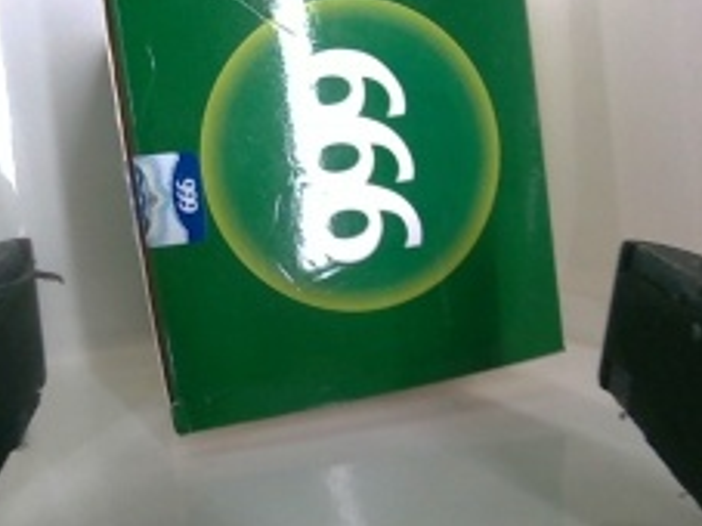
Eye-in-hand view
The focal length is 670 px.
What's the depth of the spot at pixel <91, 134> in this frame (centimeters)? Roughly 17.5 centimeters.
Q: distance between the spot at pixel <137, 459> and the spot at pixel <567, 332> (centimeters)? Roughly 14.0 centimeters.
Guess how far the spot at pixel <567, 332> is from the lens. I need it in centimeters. Roughly 22.9 centimeters.
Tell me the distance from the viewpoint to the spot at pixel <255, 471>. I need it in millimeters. Roughly 198 millimeters.
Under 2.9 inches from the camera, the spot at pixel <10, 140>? No.
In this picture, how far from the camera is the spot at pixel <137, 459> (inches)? Roughly 7.4 inches.
